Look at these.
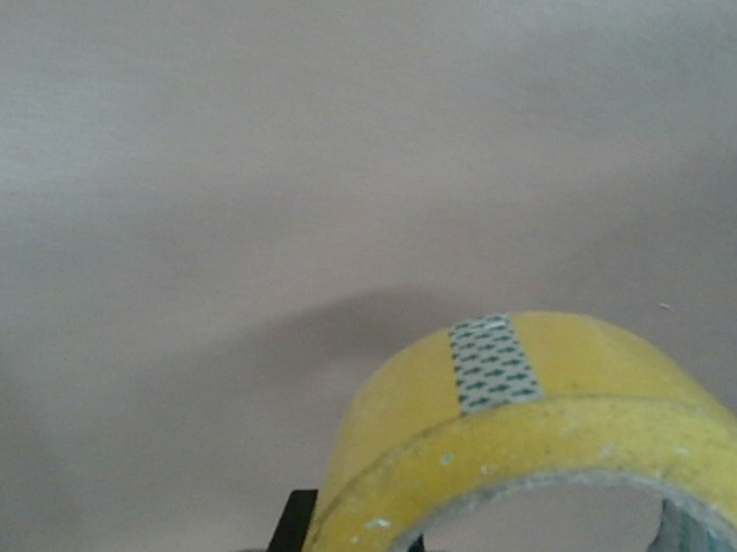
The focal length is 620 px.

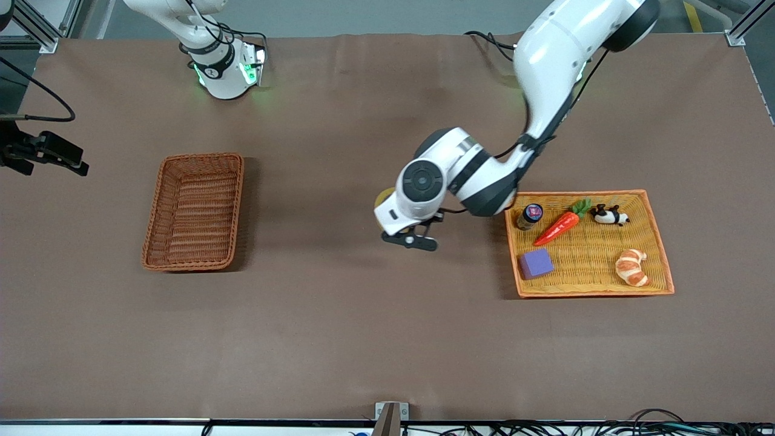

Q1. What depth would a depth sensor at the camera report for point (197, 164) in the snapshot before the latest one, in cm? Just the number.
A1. 22.8

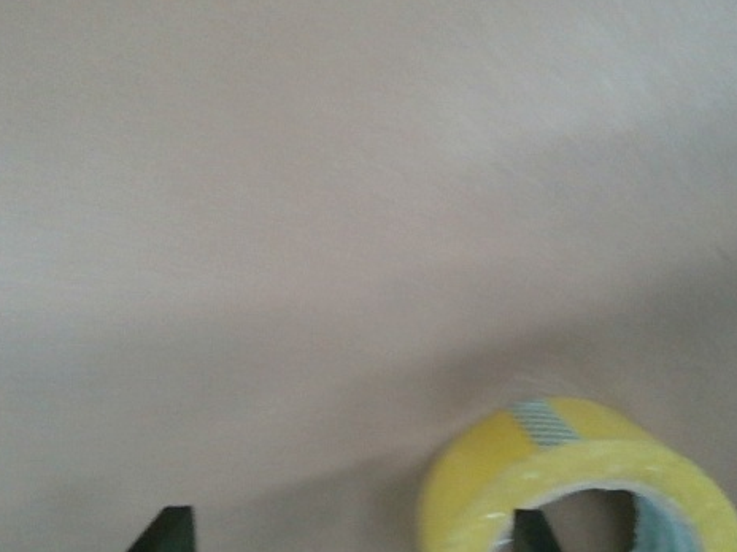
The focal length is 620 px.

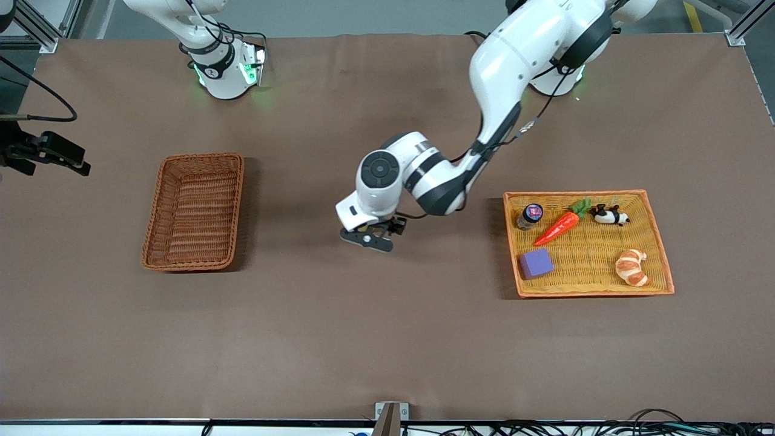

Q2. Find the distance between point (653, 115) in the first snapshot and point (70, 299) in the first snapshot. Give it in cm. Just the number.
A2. 22.9

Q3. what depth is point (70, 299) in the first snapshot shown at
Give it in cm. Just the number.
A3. 24.1

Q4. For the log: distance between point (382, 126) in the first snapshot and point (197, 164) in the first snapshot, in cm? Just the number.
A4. 6.8

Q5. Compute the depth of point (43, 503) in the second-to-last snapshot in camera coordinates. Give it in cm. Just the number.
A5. 23.4

